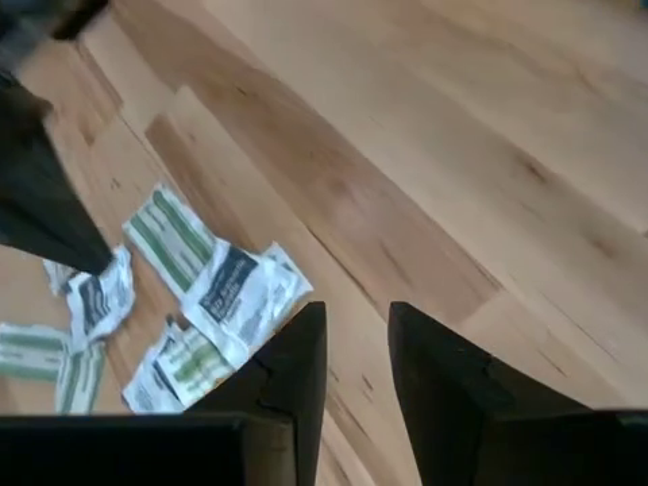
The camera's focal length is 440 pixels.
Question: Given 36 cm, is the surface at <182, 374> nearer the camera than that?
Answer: yes

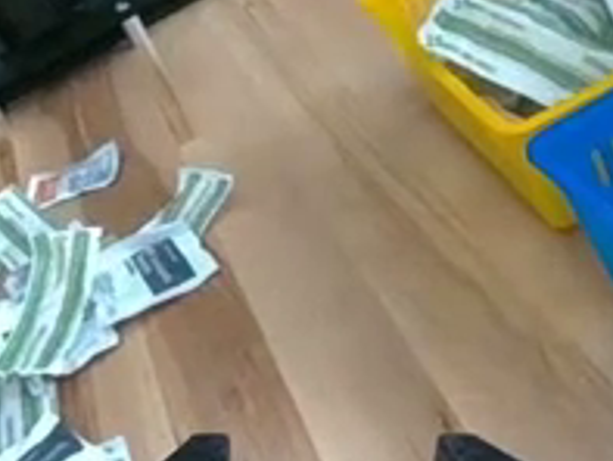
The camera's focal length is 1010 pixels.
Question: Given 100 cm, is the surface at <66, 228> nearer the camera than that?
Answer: yes

